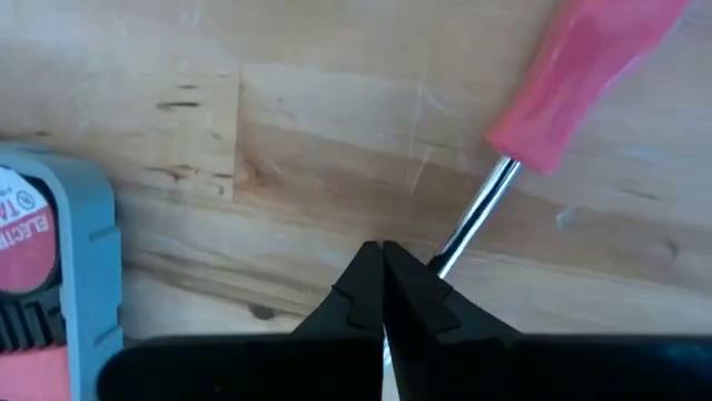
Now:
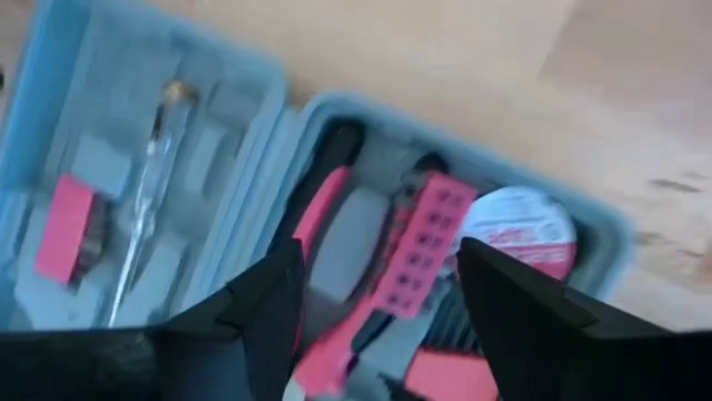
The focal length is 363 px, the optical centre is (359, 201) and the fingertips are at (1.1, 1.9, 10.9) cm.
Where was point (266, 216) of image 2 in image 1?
out of view
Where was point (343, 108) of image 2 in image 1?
out of view
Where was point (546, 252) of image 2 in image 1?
[30, 224]
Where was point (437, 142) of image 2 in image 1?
out of view
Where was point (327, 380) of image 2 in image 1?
out of view
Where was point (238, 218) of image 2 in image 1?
out of view
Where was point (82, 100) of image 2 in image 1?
out of view
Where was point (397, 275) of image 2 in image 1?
out of view
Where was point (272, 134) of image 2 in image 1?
out of view
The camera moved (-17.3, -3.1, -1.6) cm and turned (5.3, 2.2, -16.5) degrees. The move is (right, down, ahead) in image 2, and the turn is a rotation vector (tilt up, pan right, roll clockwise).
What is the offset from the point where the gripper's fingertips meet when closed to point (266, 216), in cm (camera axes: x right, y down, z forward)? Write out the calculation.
Same point in image 1: out of view, so can't triangulate
Estimated depth ≈ 14.6 cm
Right of the camera = (x - centre x) · depth / focal length = (266 - 359) · 14.6 / 363 = -3.7 cm
Down from the camera = (y - centre y) · depth / focal length = (216 - 201) · 14.6 / 363 = 0.6 cm
From the fingertips = (right, down, depth) - fingertips = (-3.7, 0.6, 14.6) - (1.1, 1.9, 10.9) = (-4.8, -1.3, 3.7) cm
If I closed now, would that point be between the fingertips? no
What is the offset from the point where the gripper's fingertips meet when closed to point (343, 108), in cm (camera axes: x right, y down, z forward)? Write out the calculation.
Same point in image 1: out of view, so can't triangulate
Estimated depth ≈ 14.3 cm
Right of the camera = (x - centre x) · depth / focal length = (343 - 359) · 14.3 / 363 = -0.6 cm
Down from the camera = (y - centre y) · depth / focal length = (108 - 201) · 14.3 / 363 = -3.7 cm
From the fingertips = (right, down, depth) - fingertips = (-0.6, -3.7, 14.3) - (1.1, 1.9, 10.9) = (-1.7, -5.6, 3.4) cm
If I closed now, would that point be between the fingertips? no
